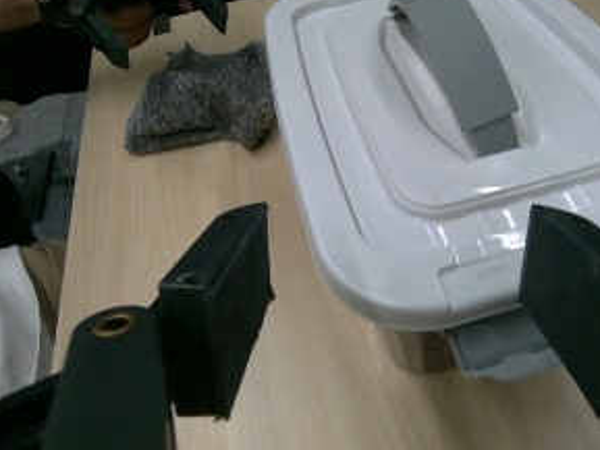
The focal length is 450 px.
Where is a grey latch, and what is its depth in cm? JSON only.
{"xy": [439, 13], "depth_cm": 18.9}
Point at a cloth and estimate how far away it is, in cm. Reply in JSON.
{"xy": [204, 102], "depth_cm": 39.9}
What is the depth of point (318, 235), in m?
0.17
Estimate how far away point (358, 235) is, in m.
0.17
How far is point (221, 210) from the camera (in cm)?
36.0
